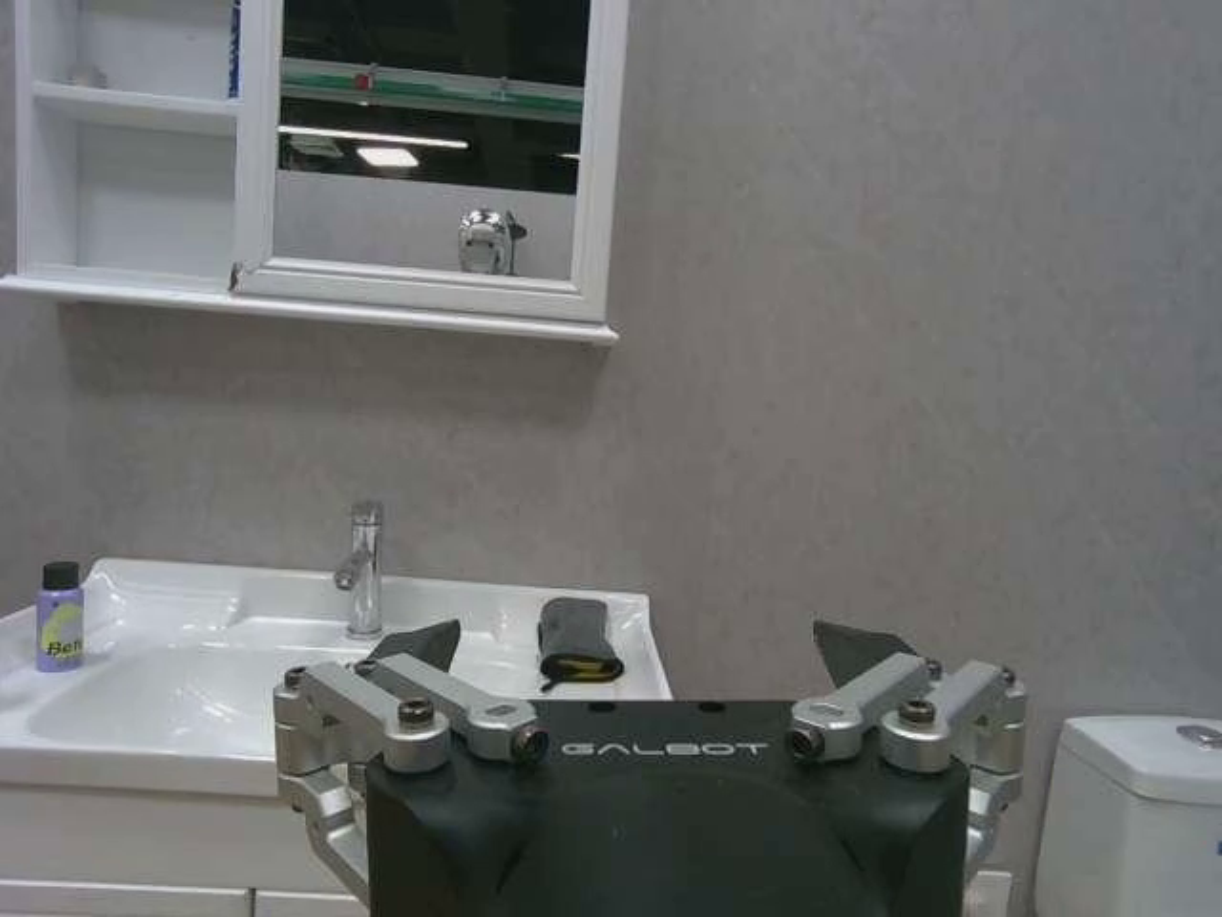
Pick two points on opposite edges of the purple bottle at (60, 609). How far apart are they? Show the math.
Physical size ≈ 12.3 cm
Opposite edges: (60, 562), (60, 671)
Size in the image = 671 − 562 = 109 px
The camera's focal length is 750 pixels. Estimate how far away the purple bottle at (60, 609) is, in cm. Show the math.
Depth = focal length × physical size ÷ size in the image = 750 × 12.3 ÷ 109 = 84.6 cm
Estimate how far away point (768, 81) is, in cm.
100.2
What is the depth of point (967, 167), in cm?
106.6
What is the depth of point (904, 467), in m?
1.132
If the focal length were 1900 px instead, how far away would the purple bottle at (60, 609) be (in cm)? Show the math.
Depth = focal length × physical size ÷ size in the image = 1900 × 12.3 ÷ 109 = 214.4 cm
